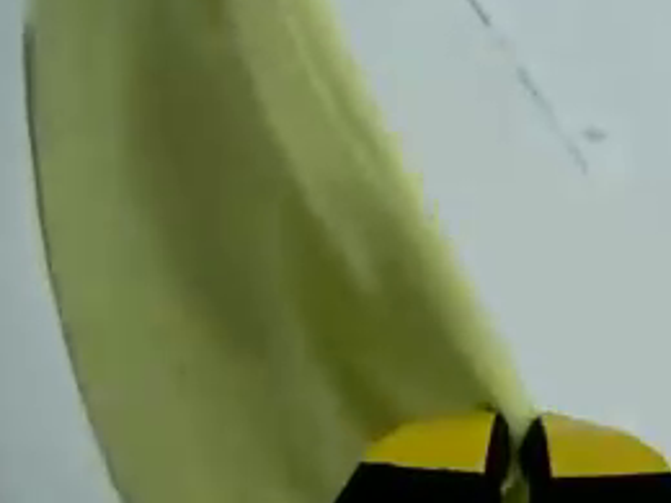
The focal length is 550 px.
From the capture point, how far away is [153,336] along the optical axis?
21.0cm

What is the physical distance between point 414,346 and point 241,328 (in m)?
0.07

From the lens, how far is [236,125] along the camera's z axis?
17.4 cm

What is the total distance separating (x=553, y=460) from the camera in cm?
8.9

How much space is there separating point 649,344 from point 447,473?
0.31 m

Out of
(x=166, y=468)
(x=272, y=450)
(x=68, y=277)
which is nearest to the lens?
(x=272, y=450)

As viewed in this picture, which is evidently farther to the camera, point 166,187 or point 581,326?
point 581,326

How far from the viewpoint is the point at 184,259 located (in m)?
0.20

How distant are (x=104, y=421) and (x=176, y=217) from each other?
0.333 feet

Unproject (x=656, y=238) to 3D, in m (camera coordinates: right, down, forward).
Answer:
(0.249, -0.004, 0.377)

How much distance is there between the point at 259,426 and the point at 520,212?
24.1 cm

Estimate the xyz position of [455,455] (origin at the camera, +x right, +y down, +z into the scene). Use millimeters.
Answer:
(19, 38, 94)

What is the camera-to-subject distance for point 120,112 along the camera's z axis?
0.23 m

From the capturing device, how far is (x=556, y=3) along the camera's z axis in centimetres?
48.0

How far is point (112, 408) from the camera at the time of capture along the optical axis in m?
0.22

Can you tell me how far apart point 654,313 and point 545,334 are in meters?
0.10

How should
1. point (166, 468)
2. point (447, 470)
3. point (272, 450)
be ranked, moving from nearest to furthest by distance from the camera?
point (447, 470) < point (272, 450) < point (166, 468)

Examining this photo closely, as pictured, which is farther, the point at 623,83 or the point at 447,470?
the point at 623,83

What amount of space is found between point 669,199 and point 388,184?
0.38m

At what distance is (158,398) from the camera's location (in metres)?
0.21

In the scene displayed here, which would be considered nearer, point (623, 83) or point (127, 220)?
point (127, 220)

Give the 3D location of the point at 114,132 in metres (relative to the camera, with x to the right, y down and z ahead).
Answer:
(-0.101, -0.047, 0.228)

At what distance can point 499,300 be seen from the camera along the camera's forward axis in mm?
319
